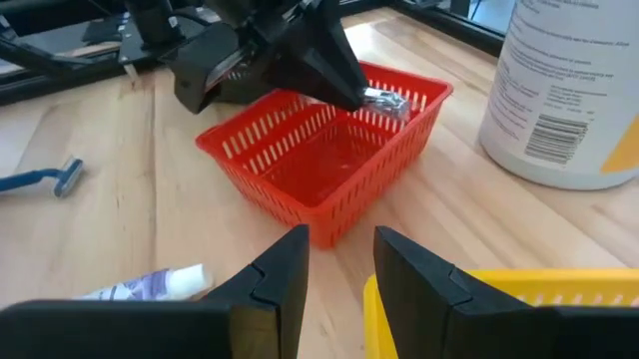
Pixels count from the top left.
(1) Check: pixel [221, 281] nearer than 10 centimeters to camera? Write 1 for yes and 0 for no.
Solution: 0
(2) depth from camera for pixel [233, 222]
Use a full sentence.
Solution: Along the camera's viewing axis, pixel [233, 222] is 23.4 centimeters out.
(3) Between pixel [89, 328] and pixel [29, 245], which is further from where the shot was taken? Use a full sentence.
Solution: Out of pixel [29, 245] and pixel [89, 328], the one further from the camera is pixel [29, 245].
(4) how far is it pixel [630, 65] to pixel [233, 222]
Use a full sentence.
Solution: A string stretched from pixel [630, 65] to pixel [233, 222] would measure 24.5 centimeters.
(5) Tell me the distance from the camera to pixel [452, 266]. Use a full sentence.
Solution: Seen from the camera, pixel [452, 266] lies at a depth of 7.4 centimeters.
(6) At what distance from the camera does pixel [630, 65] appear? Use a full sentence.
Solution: From where the picture was taken, pixel [630, 65] is about 15.9 centimeters away.
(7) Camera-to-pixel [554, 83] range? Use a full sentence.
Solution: The photo places pixel [554, 83] at a depth of 18.3 centimeters.
